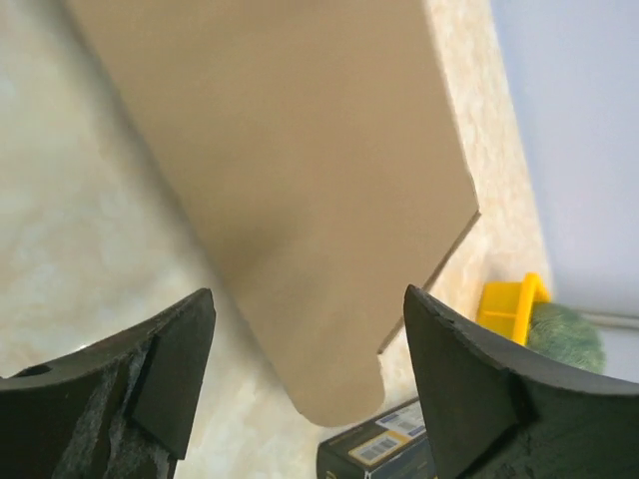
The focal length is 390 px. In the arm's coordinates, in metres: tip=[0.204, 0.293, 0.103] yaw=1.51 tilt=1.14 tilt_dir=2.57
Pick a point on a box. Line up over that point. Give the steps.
Box: pixel (384, 448)
Where the gripper would land: (180, 283)
Offset right in the image ≈ 0.145 m
Offset up in the image ≈ -0.127 m
Image right, in the arm's axes = (cos(yaw), sin(yaw)) = (cos(1.51), sin(1.51)) = (0.061, 0.998)
Image up, in the arm's axes = (-sin(yaw), cos(yaw)) = (-0.998, 0.061)
Move = offset right · image right + offset up · image up = 0.145 · (0.061, 0.998) + (-0.127) · (-0.998, 0.061) = (0.136, 0.137) m
New position = tip + move = (0.204, 0.293) + (0.136, 0.137) = (0.340, 0.430) m
Distance to move = √(0.136² + 0.137²) = 0.193 m
Lined up before the move (within 0.02 m)? 0.193 ≥ 0.02, so no
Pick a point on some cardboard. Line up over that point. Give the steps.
Cardboard: pixel (294, 120)
Where the gripper would land: (180, 283)
Offset right in the image ≈ 0.026 m
Offset up in the image ≈ 0.084 m
Image right, in the arm's axes = (cos(yaw), sin(yaw)) = (cos(1.51), sin(1.51)) = (0.061, 0.998)
Image up, in the arm's axes = (-sin(yaw), cos(yaw)) = (-0.998, 0.061)
Move = offset right · image right + offset up · image up = 0.026 · (0.061, 0.998) + 0.084 · (-0.998, 0.061) = (-0.082, 0.031) m
New position = tip + move = (0.204, 0.293) + (-0.082, 0.031) = (0.122, 0.324) m
Distance to move = √((-0.082)² + 0.031²) = 0.088 m
Lined up before the move (within 0.02 m)? 0.088 ≥ 0.02, so no
